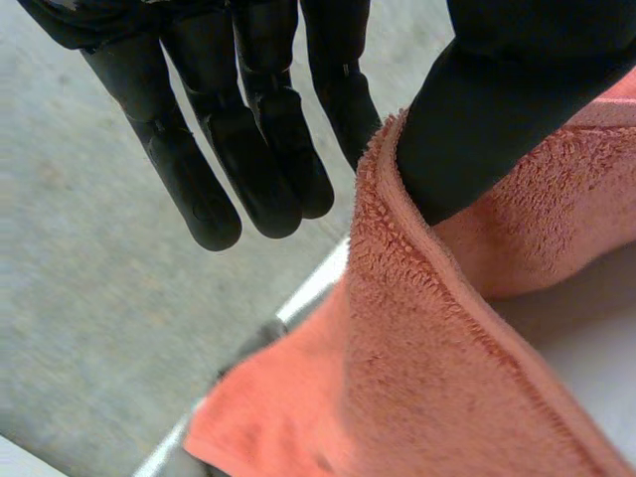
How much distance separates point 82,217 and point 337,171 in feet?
1.386

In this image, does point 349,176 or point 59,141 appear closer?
point 59,141

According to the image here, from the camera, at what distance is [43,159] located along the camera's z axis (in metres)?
0.569

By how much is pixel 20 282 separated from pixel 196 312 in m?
0.255

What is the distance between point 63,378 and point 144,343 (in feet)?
0.408

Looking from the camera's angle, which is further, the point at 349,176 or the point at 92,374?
the point at 349,176

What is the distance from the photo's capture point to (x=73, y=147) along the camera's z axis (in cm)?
58.0

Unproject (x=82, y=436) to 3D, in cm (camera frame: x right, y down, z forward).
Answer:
(-37.0, 30.6, 60.5)

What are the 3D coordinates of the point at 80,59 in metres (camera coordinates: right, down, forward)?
(-0.356, -0.274, 0.578)

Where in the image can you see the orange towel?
(447,378)

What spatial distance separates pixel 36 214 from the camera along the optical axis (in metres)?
0.570

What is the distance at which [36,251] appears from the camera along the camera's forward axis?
573 mm

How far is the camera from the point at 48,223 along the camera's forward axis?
575mm

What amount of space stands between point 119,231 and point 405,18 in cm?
64.6

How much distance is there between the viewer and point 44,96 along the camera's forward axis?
566 mm

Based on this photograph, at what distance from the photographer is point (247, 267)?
67.2 cm

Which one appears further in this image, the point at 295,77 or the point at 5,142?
the point at 295,77

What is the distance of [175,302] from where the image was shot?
638 mm
